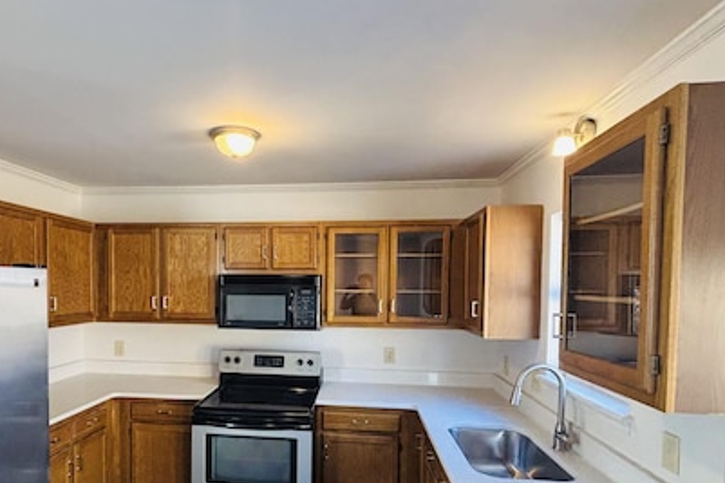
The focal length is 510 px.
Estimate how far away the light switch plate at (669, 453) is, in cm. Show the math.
Endpoints: (672, 432), (670, 472)
Physical size ≈ 12.6 cm
Apparent size = sqrt((672 - 670)^2 + (472 - 432)^2) = 40 px
Depth = focal length * physical size / apparent size = 510 * 12.6 / 40 = 160.7 cm
